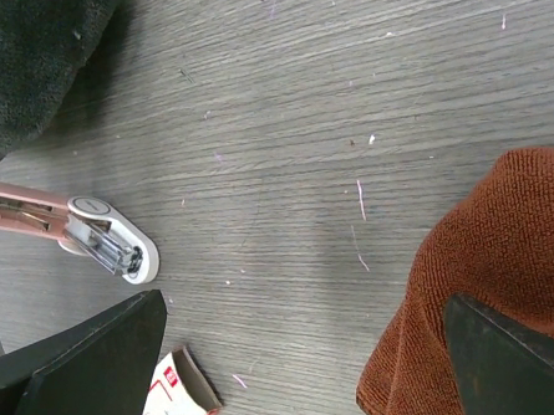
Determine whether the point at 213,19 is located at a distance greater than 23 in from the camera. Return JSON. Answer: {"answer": false}
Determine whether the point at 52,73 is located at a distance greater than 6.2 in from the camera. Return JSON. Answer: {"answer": true}
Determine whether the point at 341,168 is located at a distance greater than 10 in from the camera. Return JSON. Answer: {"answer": false}
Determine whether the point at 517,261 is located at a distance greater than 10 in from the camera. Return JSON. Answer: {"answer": false}
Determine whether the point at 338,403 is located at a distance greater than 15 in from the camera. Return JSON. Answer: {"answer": false}
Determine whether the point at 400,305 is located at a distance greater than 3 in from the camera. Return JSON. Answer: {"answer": true}
